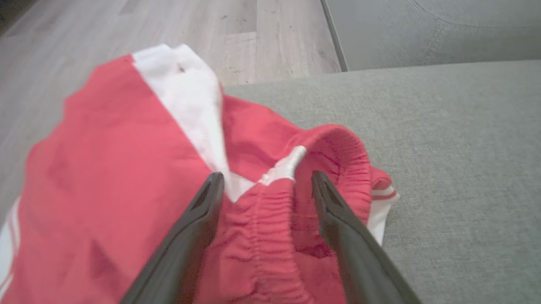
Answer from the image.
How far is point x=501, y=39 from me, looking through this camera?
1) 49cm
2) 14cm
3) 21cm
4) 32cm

4

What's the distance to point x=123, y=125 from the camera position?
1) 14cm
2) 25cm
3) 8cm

1

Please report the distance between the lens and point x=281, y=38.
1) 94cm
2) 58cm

1

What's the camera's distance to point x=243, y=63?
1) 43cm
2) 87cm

2

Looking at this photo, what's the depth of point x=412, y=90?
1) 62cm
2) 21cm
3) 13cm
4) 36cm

2

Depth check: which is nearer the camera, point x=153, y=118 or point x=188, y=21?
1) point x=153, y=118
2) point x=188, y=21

1

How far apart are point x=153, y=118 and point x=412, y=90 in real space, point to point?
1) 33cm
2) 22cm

2

